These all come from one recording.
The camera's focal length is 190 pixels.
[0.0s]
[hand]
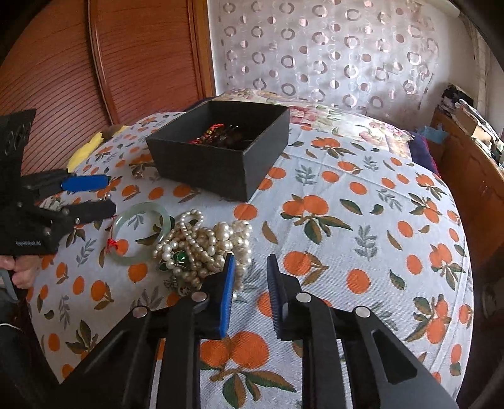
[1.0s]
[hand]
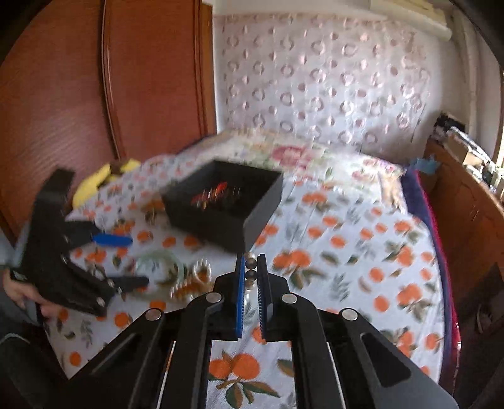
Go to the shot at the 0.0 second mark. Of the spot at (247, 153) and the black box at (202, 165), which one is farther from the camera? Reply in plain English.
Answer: Of the black box at (202, 165) and the spot at (247, 153), the one sitting further away is the black box at (202, 165).
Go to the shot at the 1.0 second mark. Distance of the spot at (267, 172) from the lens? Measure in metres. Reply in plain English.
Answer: The picture puts the spot at (267, 172) at a depth of 0.288 meters.
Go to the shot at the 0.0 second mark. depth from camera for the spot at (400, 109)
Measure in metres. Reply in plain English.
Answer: Measured from the camera, the spot at (400, 109) is 1.284 meters away.
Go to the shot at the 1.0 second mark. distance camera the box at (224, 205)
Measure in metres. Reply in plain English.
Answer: The camera is separated from the box at (224, 205) by 0.273 meters.
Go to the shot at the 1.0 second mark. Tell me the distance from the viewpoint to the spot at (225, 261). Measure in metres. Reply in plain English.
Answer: The spot at (225, 261) has a depth from the camera of 0.224 meters.
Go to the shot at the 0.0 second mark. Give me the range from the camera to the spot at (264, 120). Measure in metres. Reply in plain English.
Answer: The camera's distance to the spot at (264, 120) comes out to 0.236 meters.
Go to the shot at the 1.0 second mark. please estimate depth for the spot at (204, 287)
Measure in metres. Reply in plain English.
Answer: In camera coordinates, the spot at (204, 287) has a depth of 0.196 meters.
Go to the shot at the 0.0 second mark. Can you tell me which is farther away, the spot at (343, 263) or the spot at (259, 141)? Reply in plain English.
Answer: Given the spot at (343, 263) and the spot at (259, 141), the farther one from the lens is the spot at (259, 141).
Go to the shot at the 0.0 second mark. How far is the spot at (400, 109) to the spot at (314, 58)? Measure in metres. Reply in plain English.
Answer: A straight line from the spot at (400, 109) to the spot at (314, 58) would be 0.993 meters long.
